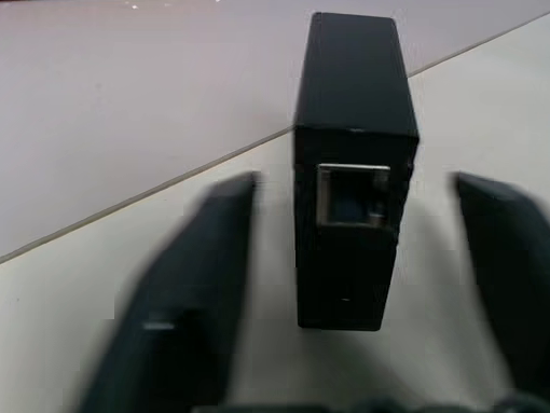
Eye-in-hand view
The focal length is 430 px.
depth from camera for the port located at <354, 197>
In inches, please.
3.1 inches
To pick up the small black box located at <354, 121>, how wide is it across (inches)?
0.8 inches
Quick check: how far is the port located at <354, 197> from the small black box located at <354, 121> (inches)?
0.6 inches
Camera-to-small black box located at <354, 121> range (inches)?
2.8 inches
